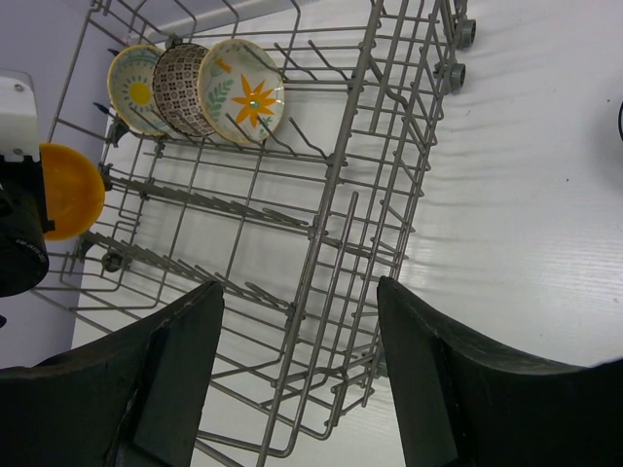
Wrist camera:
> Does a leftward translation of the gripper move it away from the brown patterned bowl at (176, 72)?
no
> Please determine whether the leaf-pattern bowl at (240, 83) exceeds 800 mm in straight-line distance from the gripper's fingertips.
no
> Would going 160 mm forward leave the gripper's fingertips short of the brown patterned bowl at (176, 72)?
yes
